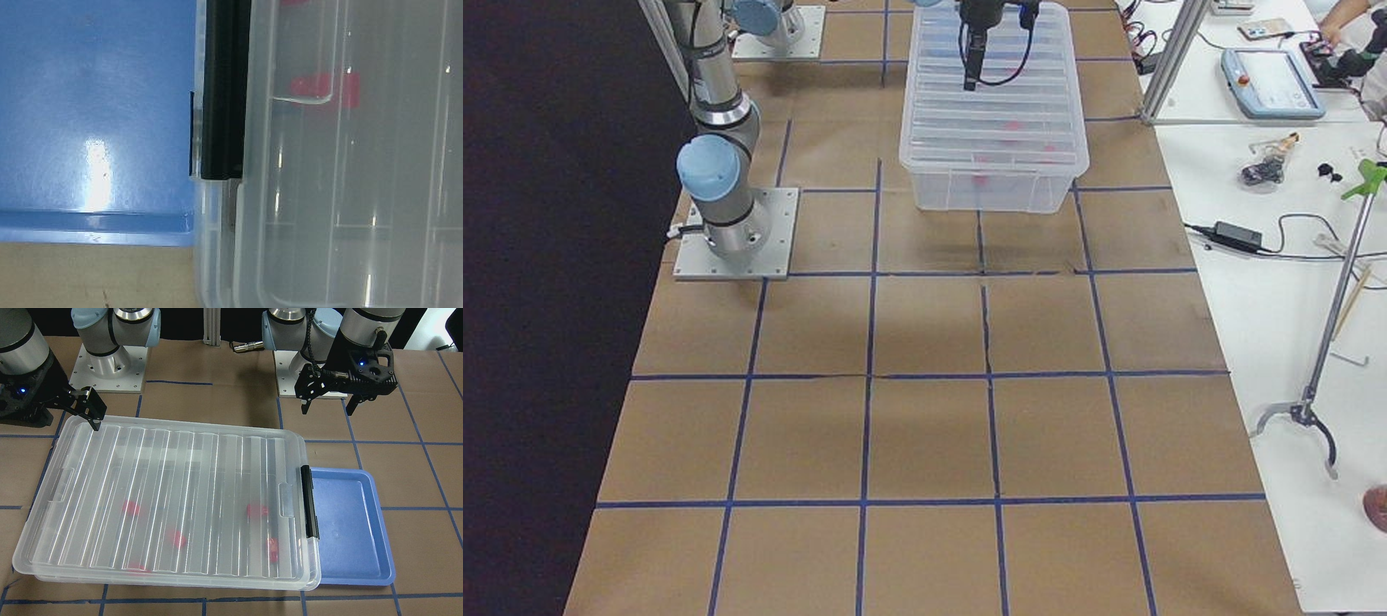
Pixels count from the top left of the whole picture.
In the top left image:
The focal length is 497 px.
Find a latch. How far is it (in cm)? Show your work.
Pixel: (221, 39)
Edges: (206, 33), (249, 35)
Span in pixels = √((249 − 206)² + (35 − 33)²) = 43 px
Physical span ≈ 2.8 cm
Distance = focal length × physical span ÷ span in pixels = 497 × 2.8 ÷ 43 = 32.4 cm
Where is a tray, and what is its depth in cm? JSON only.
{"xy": [77, 71], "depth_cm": 46.7}
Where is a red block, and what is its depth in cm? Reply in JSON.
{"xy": [323, 86], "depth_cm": 33.1}
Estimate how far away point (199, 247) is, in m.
0.319
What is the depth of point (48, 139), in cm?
47.2
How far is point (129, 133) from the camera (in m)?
0.473
